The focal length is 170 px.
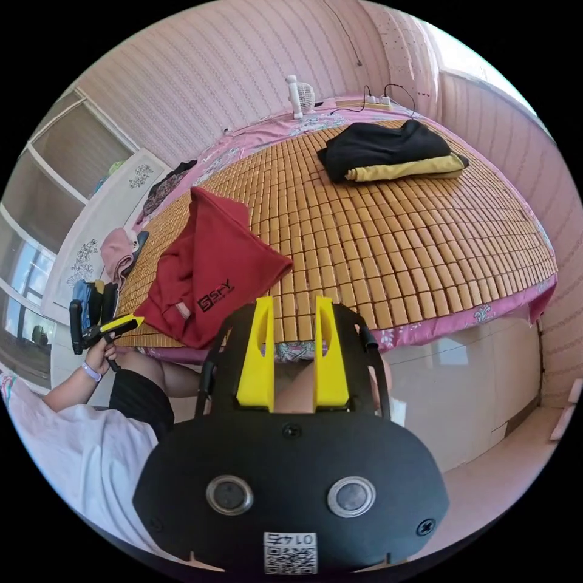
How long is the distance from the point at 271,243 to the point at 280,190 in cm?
18.6

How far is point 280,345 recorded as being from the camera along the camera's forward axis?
27.3cm

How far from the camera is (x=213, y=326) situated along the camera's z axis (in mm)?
279

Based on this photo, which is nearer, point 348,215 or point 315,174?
point 348,215

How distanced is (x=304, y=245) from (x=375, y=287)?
149mm

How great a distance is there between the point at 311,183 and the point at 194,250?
0.324 m

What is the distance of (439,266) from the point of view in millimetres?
207

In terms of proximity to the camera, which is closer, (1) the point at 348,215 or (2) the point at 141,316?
(1) the point at 348,215

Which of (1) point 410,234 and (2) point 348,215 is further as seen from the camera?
(2) point 348,215

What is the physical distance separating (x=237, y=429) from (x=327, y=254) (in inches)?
10.95

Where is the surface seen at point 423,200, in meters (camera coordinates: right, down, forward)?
(0.266, -0.198, 0.249)

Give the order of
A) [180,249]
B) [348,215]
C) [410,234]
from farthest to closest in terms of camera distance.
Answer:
[180,249], [348,215], [410,234]

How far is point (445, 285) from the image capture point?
0.196 meters

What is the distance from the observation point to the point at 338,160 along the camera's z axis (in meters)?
0.306

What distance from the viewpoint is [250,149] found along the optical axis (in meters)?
0.651

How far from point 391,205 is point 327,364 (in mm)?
341

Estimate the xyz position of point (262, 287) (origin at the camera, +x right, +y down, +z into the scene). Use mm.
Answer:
(-54, -18, 294)

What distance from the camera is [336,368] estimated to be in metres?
0.069

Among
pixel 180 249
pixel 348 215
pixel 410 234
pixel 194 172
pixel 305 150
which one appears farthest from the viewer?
pixel 194 172

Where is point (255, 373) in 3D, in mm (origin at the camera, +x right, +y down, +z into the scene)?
(-16, 32, 68)

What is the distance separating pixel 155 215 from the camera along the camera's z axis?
845 millimetres

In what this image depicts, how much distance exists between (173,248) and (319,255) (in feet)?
1.231

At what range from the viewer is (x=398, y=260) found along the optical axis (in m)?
0.236
